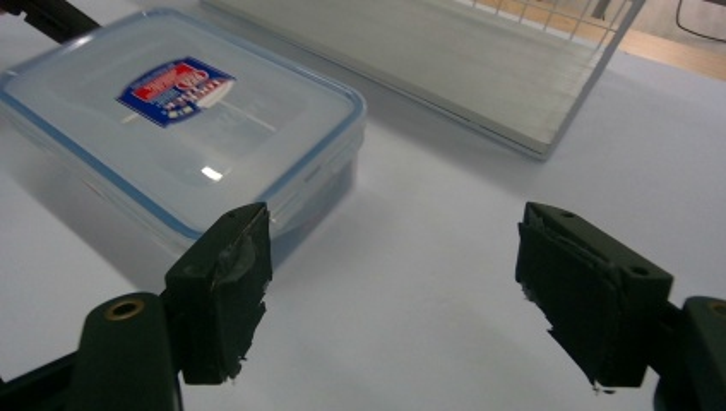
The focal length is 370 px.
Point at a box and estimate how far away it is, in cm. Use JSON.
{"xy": [196, 125], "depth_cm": 19.0}
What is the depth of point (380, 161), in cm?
27.1
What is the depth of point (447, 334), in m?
0.199
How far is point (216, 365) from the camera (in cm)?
7.0
